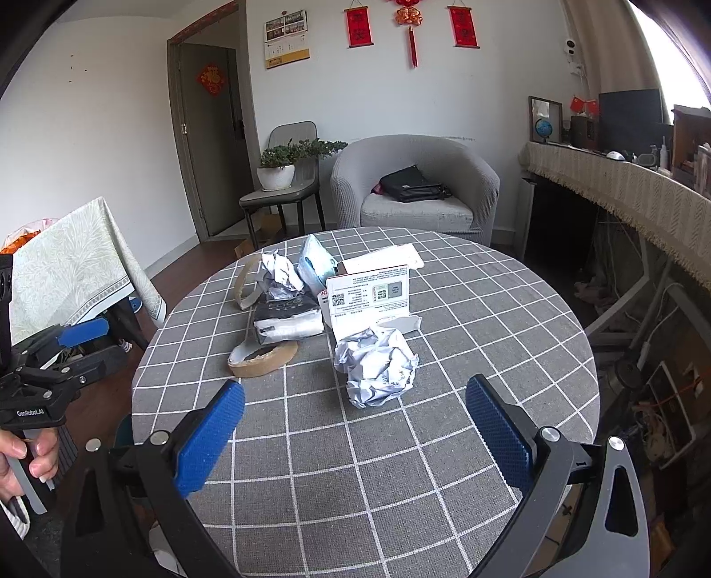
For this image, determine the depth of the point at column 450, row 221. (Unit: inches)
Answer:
40.7 in.
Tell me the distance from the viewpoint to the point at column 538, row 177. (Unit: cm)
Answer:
110.9 cm.
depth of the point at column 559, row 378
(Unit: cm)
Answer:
16.8 cm.
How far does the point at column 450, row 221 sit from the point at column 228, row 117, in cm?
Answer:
248.3 cm.
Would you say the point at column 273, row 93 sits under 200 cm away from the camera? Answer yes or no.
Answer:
Yes.
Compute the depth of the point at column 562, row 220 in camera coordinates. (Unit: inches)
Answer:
44.3 in.
